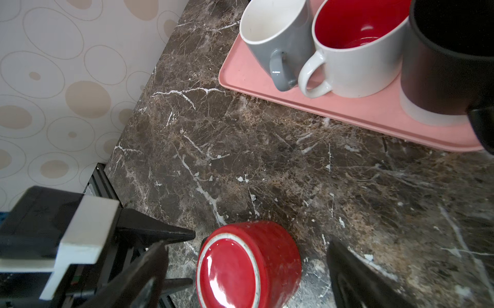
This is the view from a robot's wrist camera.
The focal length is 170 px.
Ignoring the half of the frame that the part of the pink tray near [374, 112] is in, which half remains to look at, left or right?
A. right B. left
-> B.
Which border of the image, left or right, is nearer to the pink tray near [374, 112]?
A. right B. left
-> A.
